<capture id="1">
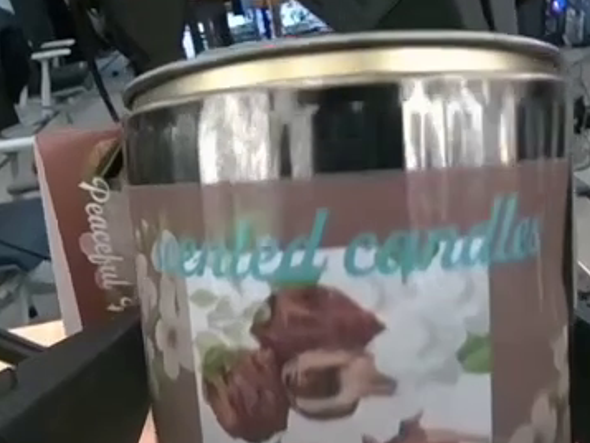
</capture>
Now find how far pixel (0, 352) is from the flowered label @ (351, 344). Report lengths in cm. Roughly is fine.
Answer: approx 53 centimetres
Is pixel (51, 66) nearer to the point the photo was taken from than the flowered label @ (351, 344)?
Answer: no
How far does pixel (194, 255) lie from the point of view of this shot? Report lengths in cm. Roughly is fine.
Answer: I'd estimate 7 centimetres.
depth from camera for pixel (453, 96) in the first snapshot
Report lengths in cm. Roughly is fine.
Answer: Maybe 7 centimetres.
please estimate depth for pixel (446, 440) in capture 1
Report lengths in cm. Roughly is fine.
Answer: Pixel (446, 440) in capture 1 sits about 7 centimetres away.
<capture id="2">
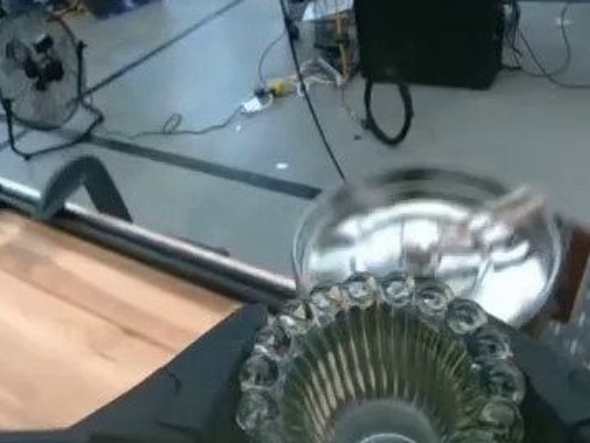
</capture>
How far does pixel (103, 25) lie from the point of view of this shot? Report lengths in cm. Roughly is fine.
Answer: I'd estimate 397 centimetres.
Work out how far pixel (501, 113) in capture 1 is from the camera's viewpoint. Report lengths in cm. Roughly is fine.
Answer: It's roughly 7 centimetres from the lens.
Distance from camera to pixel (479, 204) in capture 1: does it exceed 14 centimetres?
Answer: no
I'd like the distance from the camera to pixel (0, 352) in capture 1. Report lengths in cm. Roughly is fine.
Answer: 51 centimetres, roughly.
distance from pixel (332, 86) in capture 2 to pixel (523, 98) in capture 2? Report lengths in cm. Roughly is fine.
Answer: Roughly 87 centimetres.
